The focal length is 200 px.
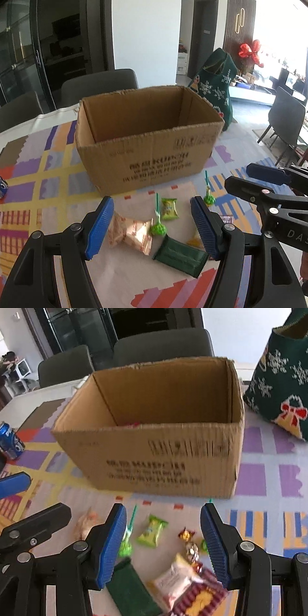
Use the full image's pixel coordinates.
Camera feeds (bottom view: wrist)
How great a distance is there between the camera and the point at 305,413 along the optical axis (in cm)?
24.6

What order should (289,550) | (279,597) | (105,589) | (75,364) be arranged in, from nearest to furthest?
(279,597) → (289,550) → (105,589) → (75,364)

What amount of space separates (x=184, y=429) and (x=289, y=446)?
0.801ft

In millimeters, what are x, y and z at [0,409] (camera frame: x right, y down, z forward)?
(-1851, -604, 1798)

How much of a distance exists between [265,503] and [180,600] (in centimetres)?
17.5

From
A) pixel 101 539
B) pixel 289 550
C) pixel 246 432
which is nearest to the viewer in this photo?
pixel 101 539

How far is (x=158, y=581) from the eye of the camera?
20.3 centimetres

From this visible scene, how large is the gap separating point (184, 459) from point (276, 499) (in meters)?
0.160

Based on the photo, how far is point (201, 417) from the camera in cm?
33.3

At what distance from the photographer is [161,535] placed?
0.860 feet

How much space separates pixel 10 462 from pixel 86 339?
58.06 inches

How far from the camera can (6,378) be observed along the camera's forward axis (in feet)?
5.261

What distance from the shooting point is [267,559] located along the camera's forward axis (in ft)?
0.211

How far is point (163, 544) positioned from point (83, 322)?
1.799 meters

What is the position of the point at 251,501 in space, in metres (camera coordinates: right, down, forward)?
(0.139, 0.058, 0.257)

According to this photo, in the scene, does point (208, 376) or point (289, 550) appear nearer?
point (289, 550)

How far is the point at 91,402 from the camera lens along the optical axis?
31.3 cm

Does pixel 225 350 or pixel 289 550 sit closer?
pixel 289 550

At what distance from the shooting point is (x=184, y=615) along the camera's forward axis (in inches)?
7.05

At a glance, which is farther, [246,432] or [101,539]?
[246,432]

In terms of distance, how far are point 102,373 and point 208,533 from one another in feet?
0.985

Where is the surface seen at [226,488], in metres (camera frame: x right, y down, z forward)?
(0.094, 0.035, 0.244)

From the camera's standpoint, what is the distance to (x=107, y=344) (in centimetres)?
146.4
